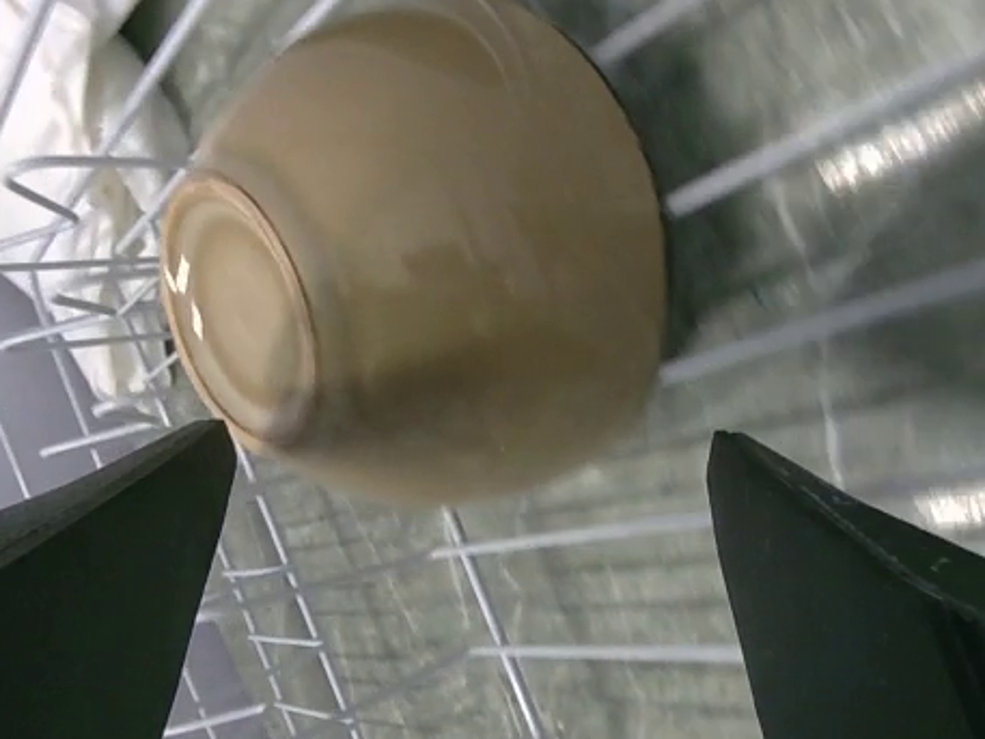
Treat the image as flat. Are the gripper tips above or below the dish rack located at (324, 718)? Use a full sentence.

In the image, the gripper tips are above the dish rack located at (324, 718).

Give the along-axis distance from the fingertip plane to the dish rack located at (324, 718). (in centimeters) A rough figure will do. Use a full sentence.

The forward offset of the dish rack located at (324, 718) from the gripper's fingertips along the tool axis is 3 centimeters.

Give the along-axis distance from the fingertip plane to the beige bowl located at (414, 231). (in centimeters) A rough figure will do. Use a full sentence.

The forward offset of the beige bowl located at (414, 231) from the gripper's fingertips along the tool axis is 2 centimeters.

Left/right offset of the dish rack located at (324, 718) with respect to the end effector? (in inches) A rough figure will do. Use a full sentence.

Laterally, the dish rack located at (324, 718) lies away from the gripper tips by 3 inches to the left.

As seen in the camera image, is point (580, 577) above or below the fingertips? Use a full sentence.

In the camera image, point (580, 577) is below the fingertips.

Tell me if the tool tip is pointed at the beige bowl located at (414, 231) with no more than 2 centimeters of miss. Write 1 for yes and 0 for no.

0

